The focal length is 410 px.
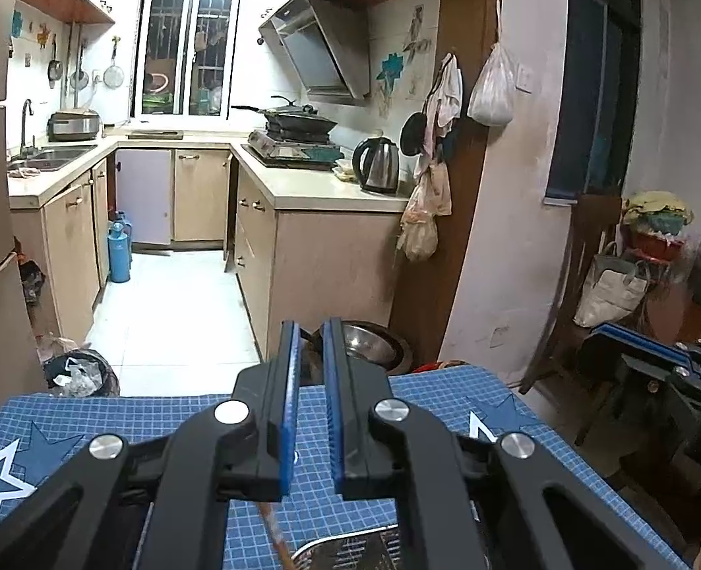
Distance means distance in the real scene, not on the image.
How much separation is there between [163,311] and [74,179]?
2.810ft

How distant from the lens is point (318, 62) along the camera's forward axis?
1.936 metres

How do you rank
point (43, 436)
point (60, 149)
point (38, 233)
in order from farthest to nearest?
point (60, 149), point (38, 233), point (43, 436)

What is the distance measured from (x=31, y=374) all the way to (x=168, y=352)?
911mm

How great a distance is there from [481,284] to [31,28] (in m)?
2.637

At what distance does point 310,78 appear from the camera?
215.9cm

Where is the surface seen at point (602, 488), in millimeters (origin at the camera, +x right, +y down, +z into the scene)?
(342, 283, 418)

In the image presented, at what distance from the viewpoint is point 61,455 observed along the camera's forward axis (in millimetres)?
360

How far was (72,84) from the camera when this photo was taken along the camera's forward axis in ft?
6.933

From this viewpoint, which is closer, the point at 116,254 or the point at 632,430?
the point at 632,430

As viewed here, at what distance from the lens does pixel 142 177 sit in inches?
90.96

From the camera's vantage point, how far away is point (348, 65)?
173.1 centimetres

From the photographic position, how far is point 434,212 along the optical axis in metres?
1.286

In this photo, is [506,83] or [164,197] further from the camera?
[164,197]

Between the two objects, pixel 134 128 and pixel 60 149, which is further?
pixel 134 128

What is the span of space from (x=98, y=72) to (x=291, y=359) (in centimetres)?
314.0

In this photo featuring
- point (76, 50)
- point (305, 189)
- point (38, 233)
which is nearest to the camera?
point (38, 233)

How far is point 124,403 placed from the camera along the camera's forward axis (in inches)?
18.54

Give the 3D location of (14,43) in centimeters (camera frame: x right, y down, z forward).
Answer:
(-170.6, -118.3, 124.4)

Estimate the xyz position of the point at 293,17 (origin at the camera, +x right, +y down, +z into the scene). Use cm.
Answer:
(-28.3, -141.8, 181.1)

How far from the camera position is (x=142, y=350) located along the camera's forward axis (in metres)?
1.639

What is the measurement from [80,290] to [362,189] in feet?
4.204

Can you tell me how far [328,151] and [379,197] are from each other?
505mm
